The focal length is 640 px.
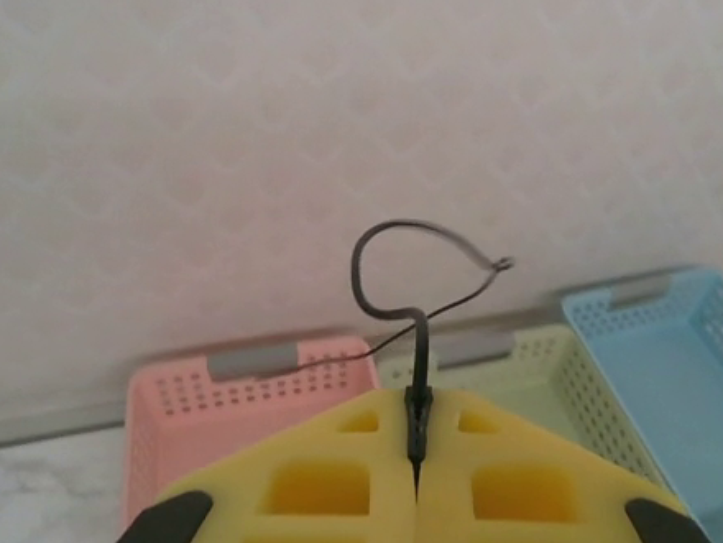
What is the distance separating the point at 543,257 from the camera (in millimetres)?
633

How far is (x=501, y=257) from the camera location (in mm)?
617

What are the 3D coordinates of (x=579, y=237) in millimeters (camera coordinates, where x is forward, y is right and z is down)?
(622, 217, -33)

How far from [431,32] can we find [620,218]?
313 mm

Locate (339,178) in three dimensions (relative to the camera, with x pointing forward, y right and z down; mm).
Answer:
(490, -16, -71)

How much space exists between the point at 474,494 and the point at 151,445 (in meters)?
0.571

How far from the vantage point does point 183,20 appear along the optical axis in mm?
370

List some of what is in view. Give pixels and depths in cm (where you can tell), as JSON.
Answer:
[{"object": "black cable", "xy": [357, 270]}, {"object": "pink basket", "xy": [171, 410], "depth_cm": 61.2}]

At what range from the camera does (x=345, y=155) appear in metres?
0.474

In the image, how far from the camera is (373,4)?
0.384 m

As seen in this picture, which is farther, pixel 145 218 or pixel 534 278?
pixel 534 278

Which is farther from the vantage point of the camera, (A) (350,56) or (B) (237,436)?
(B) (237,436)

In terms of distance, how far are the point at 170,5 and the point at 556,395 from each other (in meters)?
0.513

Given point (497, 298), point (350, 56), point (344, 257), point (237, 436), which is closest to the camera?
point (350, 56)

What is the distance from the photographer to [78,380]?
62.2 cm

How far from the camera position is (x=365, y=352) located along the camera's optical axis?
0.596m

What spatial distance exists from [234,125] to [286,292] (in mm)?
191

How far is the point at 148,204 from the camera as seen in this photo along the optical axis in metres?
0.474
